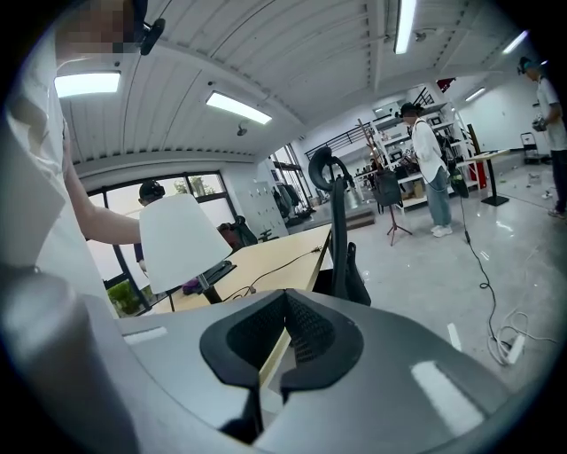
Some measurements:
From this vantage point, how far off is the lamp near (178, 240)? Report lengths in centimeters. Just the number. 20.2
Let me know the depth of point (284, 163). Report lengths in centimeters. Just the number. 501.0
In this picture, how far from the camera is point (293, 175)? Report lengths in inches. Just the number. 204.4
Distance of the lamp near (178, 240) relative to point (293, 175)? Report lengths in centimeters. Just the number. 540.3
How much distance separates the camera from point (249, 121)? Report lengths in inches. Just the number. 89.5
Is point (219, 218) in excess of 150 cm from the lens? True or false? true
